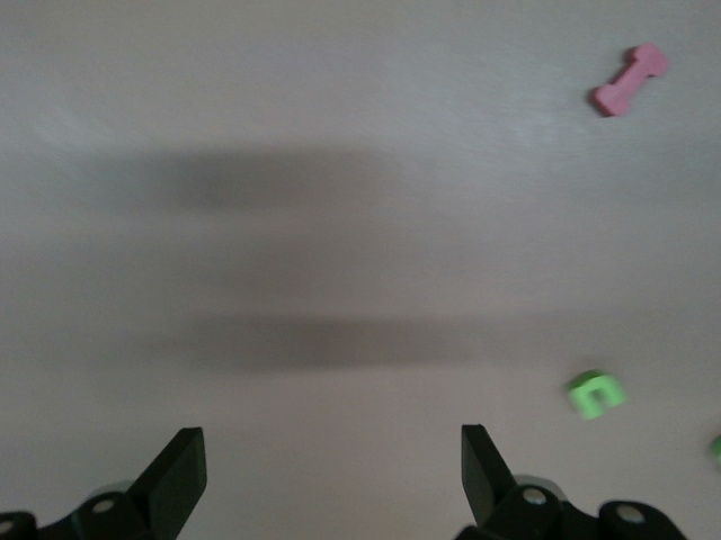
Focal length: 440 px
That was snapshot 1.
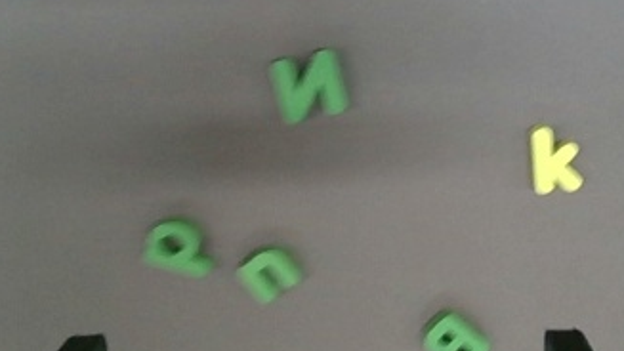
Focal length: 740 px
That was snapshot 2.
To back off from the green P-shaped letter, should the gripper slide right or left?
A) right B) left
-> A
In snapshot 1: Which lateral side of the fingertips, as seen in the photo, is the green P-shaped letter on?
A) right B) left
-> A
